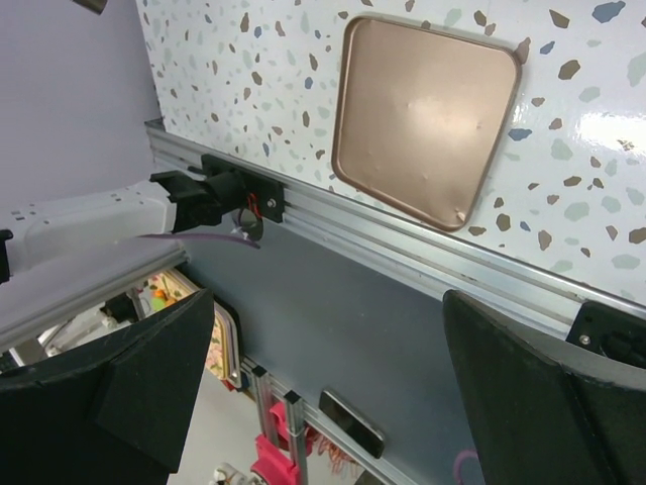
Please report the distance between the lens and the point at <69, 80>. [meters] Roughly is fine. That's 0.67 m.
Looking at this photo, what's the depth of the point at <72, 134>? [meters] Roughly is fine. 0.70 m.
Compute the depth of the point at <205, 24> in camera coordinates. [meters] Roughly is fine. Depth: 0.56 m.
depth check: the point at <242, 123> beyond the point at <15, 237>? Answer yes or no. Yes
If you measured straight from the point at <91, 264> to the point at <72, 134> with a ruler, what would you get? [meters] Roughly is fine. The distance is about 0.27 m.
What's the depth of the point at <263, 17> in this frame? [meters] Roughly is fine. That's 0.49 m.
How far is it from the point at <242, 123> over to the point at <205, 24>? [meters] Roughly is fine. I'd say 0.14 m.
